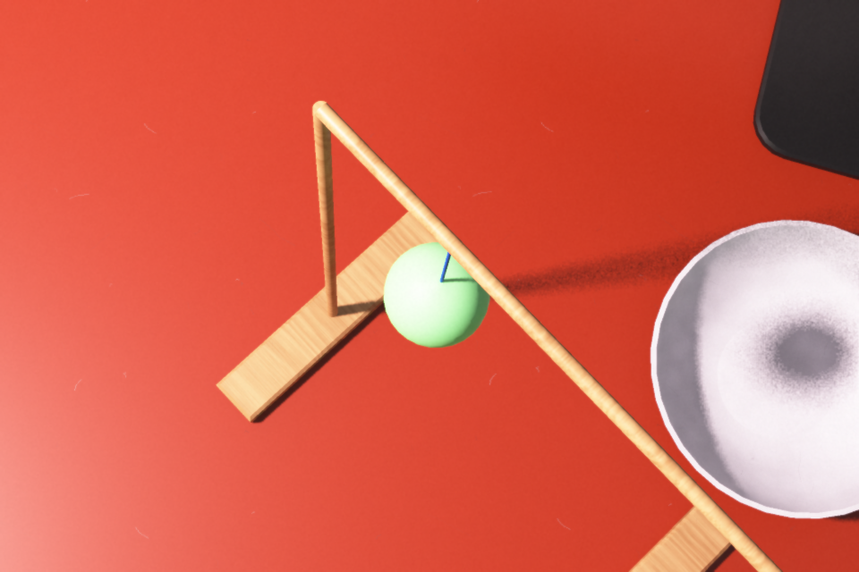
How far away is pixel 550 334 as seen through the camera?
497 millimetres

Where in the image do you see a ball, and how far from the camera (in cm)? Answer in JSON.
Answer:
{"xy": [433, 299], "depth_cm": 56.1}

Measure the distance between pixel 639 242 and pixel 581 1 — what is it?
0.164 metres

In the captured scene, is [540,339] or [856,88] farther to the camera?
[856,88]

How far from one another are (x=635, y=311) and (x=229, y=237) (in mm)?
254

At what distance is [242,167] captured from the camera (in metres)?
0.895

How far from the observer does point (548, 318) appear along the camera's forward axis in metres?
0.885

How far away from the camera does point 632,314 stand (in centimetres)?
88.8

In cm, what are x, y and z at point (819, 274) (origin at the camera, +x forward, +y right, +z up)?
(87.8, 23.7, 0.7)

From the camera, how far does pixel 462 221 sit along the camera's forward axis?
2.936 feet

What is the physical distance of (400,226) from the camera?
0.880m

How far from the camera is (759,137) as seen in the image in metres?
0.913

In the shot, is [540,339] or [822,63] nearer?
[540,339]

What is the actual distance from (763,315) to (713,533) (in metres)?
0.138

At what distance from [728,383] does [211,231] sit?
32.9cm

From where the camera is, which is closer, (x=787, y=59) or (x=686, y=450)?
(x=686, y=450)

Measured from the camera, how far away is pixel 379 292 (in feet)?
2.854

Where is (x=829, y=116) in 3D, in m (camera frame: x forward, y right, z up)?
(0.913, 0.253, 0.107)
